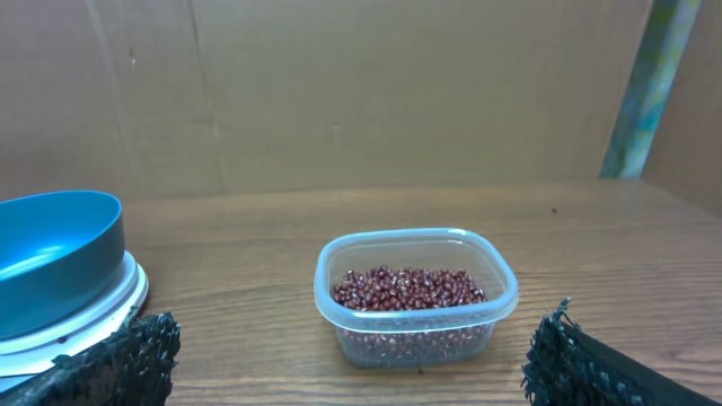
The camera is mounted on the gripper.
Input: Sideways move to line up with the blue bowl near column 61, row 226, please. A rough figure will do.
Output: Left: 12 inches
Input: Are the gripper fingertips closer than 18 inches to the scale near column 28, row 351? Write 1 for yes and 0 for no.
Output: 1
Input: At what distance from the camera does the blue bowl appear? A rough figure will do.
Output: 15 inches
